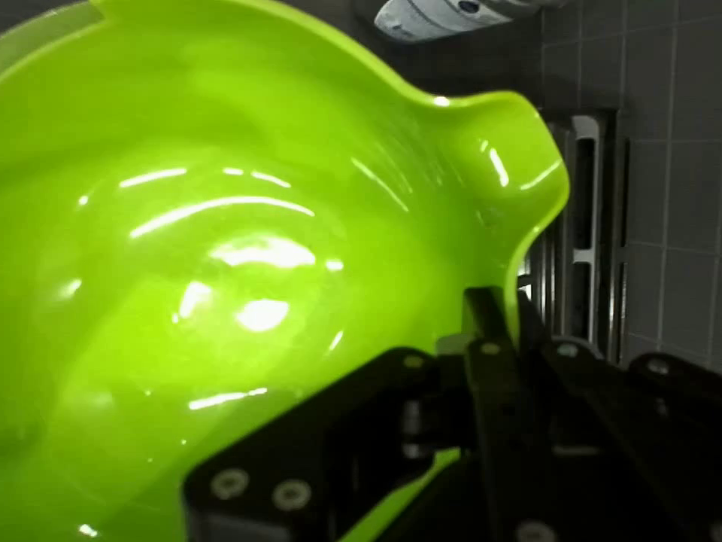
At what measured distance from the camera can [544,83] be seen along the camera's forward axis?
1.850ft

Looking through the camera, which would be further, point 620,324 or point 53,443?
point 620,324

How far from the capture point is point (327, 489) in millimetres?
88

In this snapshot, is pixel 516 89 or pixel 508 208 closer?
pixel 508 208

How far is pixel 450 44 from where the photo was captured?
50.6cm

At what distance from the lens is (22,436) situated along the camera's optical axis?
202 millimetres

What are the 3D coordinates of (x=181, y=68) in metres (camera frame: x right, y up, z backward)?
(-0.057, 0.064, -0.179)

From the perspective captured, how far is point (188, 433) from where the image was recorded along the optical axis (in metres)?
0.228

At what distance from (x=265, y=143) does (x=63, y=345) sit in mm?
107

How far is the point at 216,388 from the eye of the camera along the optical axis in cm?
23.4

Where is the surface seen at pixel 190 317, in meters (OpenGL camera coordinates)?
(-0.069, -0.019, -0.231)

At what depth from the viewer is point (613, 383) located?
0.105 meters

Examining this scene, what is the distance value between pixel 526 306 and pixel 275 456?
3.45 inches

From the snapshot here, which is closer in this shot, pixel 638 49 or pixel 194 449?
pixel 194 449

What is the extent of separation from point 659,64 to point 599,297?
217 millimetres

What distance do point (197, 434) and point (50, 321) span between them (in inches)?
2.74

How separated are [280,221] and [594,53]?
42.0cm

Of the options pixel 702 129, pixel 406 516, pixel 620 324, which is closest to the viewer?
pixel 406 516

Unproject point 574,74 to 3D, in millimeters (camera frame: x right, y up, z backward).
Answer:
(210, 194, -530)

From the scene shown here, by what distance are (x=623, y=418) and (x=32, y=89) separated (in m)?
0.178

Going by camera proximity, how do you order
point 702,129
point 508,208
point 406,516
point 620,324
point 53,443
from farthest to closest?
1. point 620,324
2. point 702,129
3. point 53,443
4. point 508,208
5. point 406,516

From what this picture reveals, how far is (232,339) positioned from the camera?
0.234 metres

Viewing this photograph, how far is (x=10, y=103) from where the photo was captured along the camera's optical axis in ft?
0.552
